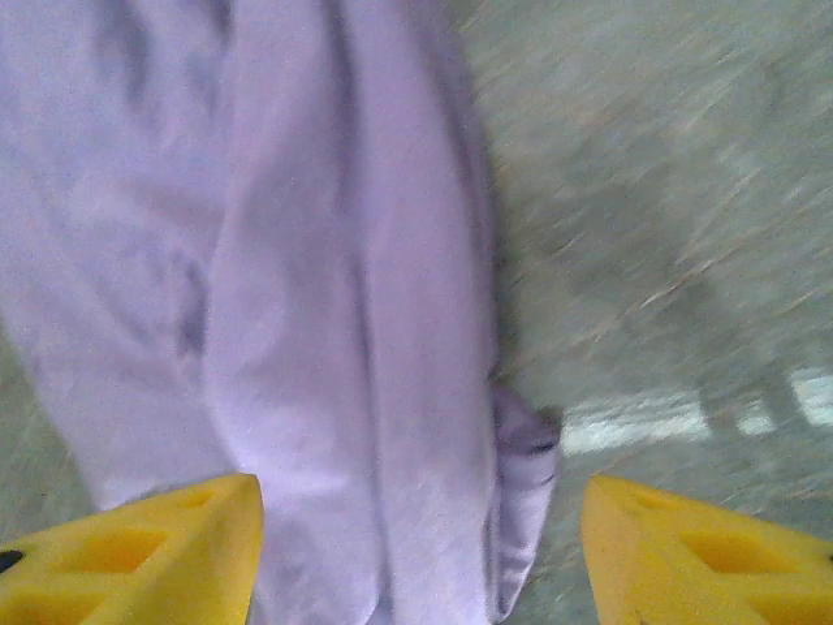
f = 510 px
**How far are the fingers' ends from the lavender garment at <324, 300> (metres)? Just the number.**
0.106

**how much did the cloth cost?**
can't tell from the photo

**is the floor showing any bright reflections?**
yes, on the right side

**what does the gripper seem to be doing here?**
probably picking up or folding fabric

